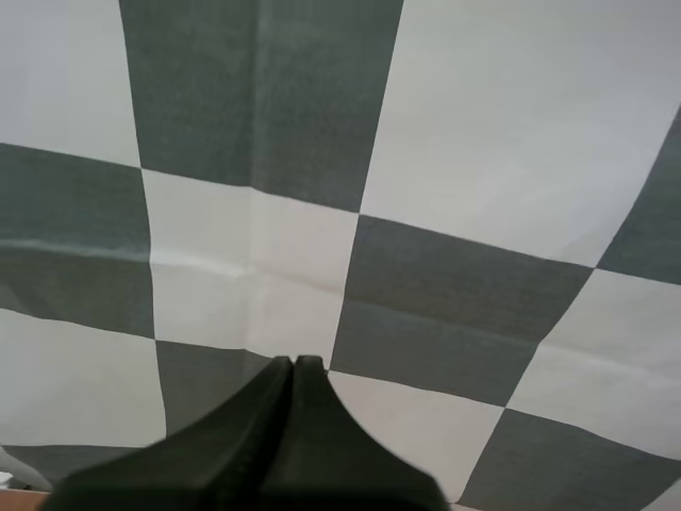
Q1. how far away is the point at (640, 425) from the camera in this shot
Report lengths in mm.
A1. Roughly 330 millimetres from the viewpoint.

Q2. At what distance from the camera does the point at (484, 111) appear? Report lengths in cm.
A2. 22.0 centimetres from the camera.

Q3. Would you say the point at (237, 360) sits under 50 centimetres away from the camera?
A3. yep

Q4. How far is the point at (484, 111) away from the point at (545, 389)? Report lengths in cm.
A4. They're about 23.1 centimetres apart.

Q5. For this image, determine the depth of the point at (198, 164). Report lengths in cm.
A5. It's 26.0 centimetres away.

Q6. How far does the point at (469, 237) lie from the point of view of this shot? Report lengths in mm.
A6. It's 258 millimetres away.

